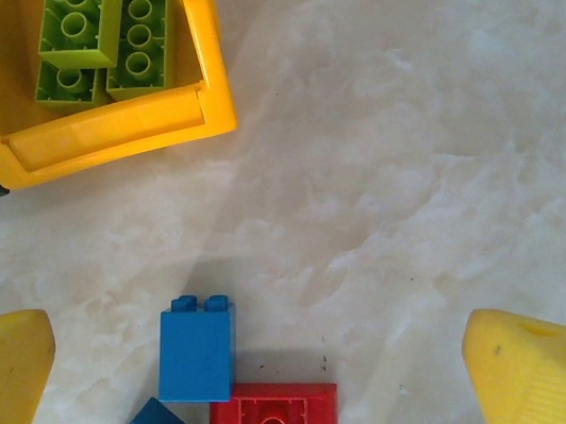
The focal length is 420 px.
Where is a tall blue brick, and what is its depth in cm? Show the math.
Position in the image: (196, 333)
Edges: (161, 348), (234, 349)
Span in pixels = sqrt((234 - 161)^2 + (349 - 348)^2) = 73 px
Actual span: about 3.3 cm
Depth = focal length * actual span / span in pixels = 420 * 3.3 / 73 = 19.0 cm
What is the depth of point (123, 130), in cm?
20.1
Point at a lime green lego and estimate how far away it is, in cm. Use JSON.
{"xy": [82, 4], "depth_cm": 20.2}
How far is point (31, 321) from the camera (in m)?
0.086
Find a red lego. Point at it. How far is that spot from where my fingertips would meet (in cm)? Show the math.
Where the fingertips would meet: at (259, 331), depth: about 9.3 cm
Red lego: at (257, 403), depth: about 19.3 cm
Forward = object depth - fingertip depth = 19.3 - 9.3 = 10.0 cm
Right of the fingertips: about 0.0 cm
Down from the fingertips: about 7.1 cm
Distance = sqrt(forward^2 + right^2 + down^2) = sqrt(10.0^2 + 0.0^2 + 7.1^2) = 12.3 cm
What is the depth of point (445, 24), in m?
0.244
